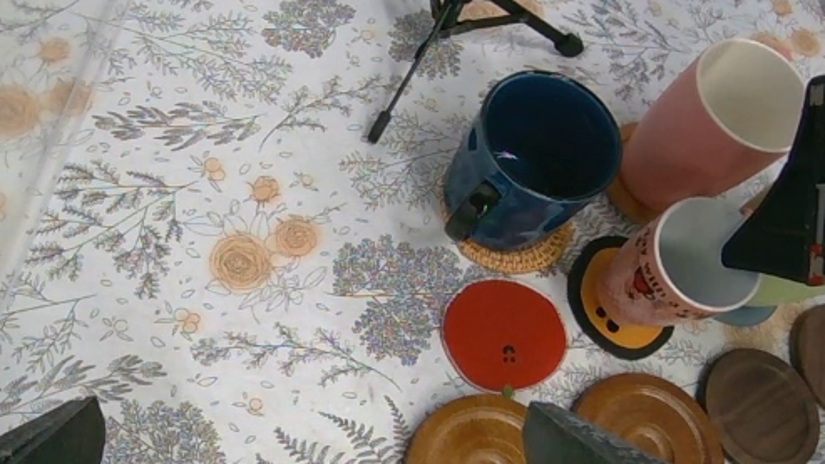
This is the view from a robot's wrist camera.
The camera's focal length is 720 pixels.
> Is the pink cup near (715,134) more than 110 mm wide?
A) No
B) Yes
A
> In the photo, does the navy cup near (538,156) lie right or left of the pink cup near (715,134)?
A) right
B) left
B
